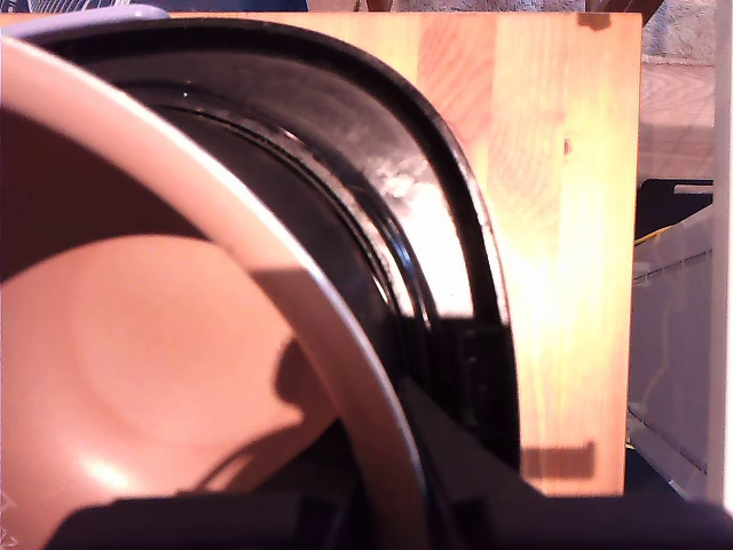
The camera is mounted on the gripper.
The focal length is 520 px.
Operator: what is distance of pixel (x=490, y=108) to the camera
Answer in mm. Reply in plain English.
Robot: The distance between the lens and pixel (x=490, y=108) is 289 millimetres.
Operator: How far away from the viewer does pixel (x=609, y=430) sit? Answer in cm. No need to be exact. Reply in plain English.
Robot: From the viewpoint of this photo, pixel (x=609, y=430) is 28 centimetres away.
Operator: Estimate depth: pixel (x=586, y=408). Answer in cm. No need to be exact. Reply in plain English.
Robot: Pixel (x=586, y=408) is at a depth of 28 centimetres.
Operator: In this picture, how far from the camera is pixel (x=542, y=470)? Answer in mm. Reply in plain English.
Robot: Pixel (x=542, y=470) appears at a camera distance of 281 millimetres.
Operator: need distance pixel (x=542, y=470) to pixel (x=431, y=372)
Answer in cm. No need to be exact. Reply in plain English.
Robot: Taking depth into account, pixel (x=542, y=470) and pixel (x=431, y=372) are 18 centimetres apart.
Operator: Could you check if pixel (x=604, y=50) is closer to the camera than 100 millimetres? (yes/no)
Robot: no
